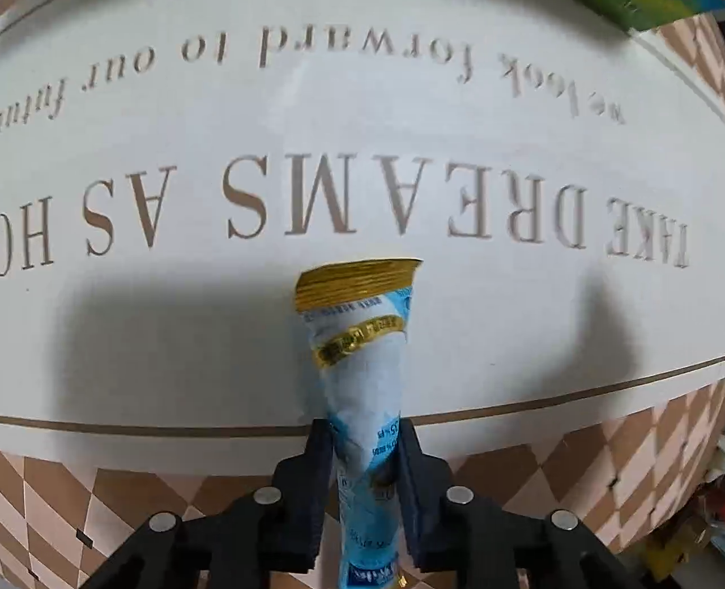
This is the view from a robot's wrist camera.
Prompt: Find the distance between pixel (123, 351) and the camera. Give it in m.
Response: 0.118 metres

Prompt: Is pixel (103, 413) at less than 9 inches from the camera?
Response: yes

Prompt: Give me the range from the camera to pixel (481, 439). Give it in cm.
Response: 15.3 centimetres

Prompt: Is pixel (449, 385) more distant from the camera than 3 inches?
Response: yes

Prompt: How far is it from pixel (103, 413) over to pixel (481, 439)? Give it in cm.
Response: 18.2 centimetres

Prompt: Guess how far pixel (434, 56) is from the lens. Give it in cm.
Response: 11.9 centimetres

